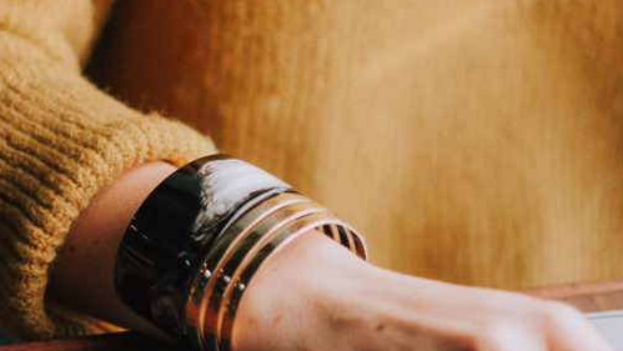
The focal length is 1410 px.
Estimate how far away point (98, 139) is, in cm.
50.0
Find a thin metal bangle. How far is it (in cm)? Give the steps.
Position in the image: (244, 254)
Opposite edges: (199, 326), (302, 199)
Apparent span = sqrt((302 - 199)**2 + (326 - 199)**2) = 164 px
True span ~ 5.5 cm
Distance from the camera = focal length * true span / apparent span = 1410 * 5.5 / 164 = 47.3 cm
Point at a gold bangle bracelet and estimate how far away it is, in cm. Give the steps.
Position in the image: (246, 264)
Opposite edges: (181, 336), (311, 201)
Apparent span = sqrt((311 - 181)**2 + (336 - 201)**2) = 187 px
True span ~ 6.2 cm
Distance from the camera = focal length * true span / apparent span = 1410 * 6.2 / 187 = 46.7 cm
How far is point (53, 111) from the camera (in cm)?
51.5
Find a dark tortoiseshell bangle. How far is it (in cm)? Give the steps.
Position in the image: (184, 234)
Opposite edges: (129, 306), (239, 160)
Apparent span = sqrt((239 - 129)**2 + (306 - 160)**2) = 183 px
True span ~ 6.2 cm
Distance from the camera = focal length * true span / apparent span = 1410 * 6.2 / 183 = 47.8 cm
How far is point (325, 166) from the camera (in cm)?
67.8
